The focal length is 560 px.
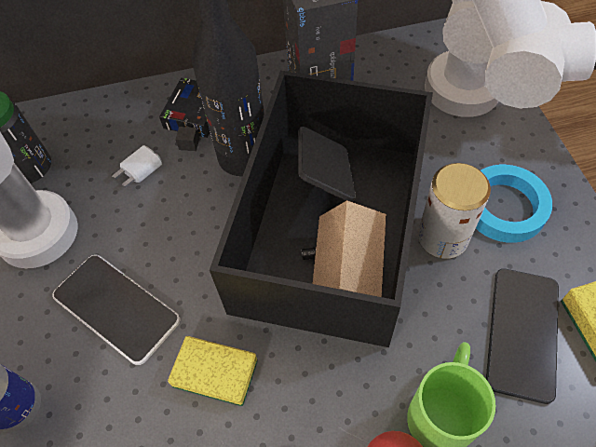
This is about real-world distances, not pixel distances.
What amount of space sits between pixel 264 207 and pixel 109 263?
0.212 metres

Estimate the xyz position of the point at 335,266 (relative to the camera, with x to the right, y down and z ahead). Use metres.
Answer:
(0.042, 0.049, 0.624)

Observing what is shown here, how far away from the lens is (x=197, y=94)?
0.844 meters

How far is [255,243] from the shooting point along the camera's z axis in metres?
0.732

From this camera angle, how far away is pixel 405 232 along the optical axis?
59.6cm

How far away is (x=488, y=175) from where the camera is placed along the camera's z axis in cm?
74.8

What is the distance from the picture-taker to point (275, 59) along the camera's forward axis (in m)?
0.918

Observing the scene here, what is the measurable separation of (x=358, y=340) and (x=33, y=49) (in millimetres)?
694

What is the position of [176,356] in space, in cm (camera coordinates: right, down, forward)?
(-14.3, 15.6, 66.0)

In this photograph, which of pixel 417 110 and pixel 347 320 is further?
pixel 417 110

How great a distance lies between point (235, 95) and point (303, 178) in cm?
13.2

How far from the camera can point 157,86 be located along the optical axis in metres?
0.896

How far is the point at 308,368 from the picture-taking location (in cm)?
64.5

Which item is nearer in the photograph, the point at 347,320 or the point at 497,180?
the point at 347,320

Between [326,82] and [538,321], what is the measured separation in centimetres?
39.6

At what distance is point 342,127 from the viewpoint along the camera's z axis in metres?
0.788
